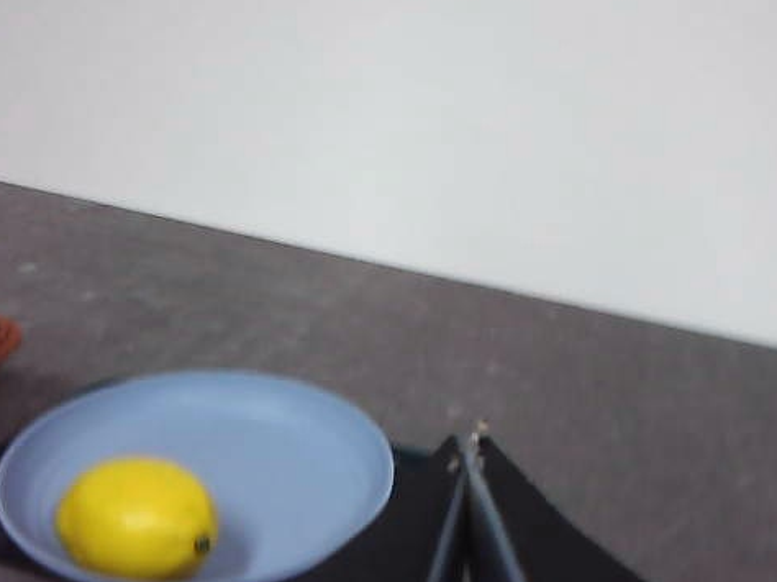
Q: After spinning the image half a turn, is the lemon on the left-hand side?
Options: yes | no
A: no
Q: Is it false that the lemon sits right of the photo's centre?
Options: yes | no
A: yes
